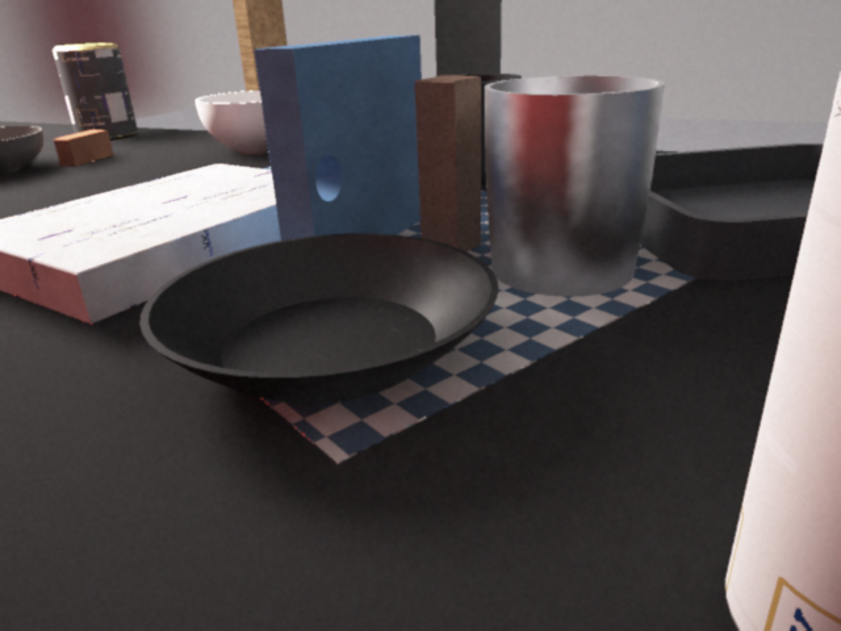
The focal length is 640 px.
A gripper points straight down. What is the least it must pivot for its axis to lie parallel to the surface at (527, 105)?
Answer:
Around 0°
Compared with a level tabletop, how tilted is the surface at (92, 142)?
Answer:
Around 89°
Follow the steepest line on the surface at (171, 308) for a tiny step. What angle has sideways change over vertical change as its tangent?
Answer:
Around 39°
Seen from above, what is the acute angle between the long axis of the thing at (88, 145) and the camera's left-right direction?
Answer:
Around 73°
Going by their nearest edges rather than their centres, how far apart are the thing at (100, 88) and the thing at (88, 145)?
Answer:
Around 9.7 cm
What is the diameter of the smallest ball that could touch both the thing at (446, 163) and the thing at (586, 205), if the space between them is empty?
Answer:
Around 1.6 cm
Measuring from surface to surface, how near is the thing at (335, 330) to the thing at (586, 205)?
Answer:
Around 3.0 cm
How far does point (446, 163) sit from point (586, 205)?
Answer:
Around 9.0 cm
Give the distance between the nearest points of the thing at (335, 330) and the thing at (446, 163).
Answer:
Around 4.8 cm
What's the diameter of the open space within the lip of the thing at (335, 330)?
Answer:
Around 13.6 cm
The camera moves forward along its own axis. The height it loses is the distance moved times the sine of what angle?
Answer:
Around 25°
